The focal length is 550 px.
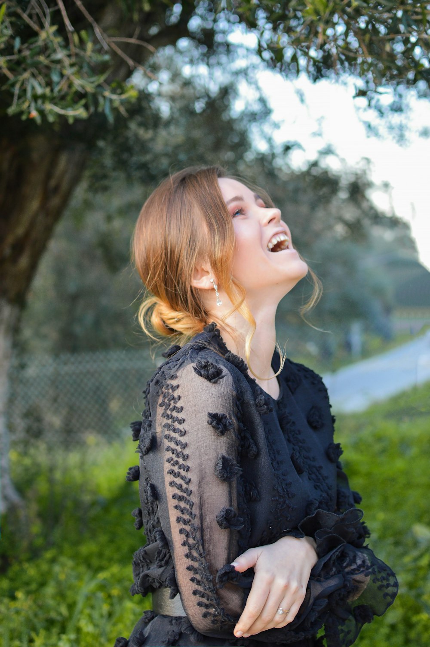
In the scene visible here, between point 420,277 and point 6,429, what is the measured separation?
2.97m

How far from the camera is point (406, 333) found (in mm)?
4211

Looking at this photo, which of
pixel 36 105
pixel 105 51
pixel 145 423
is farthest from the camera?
pixel 105 51

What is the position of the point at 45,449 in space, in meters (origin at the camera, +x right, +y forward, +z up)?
(-1.57, 5.10, -1.17)

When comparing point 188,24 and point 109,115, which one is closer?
point 109,115

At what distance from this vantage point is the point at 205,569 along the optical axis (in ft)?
3.91

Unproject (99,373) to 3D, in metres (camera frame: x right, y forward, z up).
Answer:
(-1.44, 6.83, -0.62)

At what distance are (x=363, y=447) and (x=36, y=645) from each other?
166 inches

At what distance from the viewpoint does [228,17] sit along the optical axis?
100.0 inches

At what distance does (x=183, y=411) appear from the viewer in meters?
1.29

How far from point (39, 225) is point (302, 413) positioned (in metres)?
2.34

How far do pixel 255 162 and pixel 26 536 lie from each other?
10.8 feet

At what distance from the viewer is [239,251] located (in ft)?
5.04

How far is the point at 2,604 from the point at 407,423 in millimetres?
4848

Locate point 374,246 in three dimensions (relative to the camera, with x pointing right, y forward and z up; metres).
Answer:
(3.86, 13.27, 1.85)

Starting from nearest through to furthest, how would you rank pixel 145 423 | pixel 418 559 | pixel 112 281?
pixel 145 423, pixel 418 559, pixel 112 281

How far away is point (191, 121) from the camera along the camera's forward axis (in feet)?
14.2

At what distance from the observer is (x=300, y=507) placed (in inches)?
54.4

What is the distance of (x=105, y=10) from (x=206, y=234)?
2024mm

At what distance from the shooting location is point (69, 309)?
25.1ft

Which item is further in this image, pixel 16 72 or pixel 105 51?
pixel 105 51

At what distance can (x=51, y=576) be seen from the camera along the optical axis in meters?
3.32
